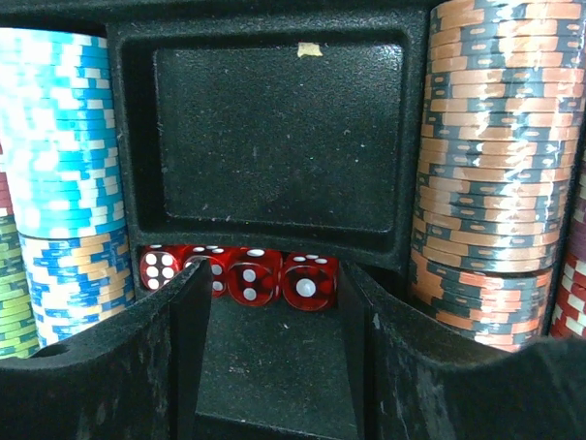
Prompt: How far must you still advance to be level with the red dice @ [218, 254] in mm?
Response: 7

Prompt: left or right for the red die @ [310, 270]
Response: right

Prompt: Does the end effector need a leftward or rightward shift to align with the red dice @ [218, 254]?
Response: left

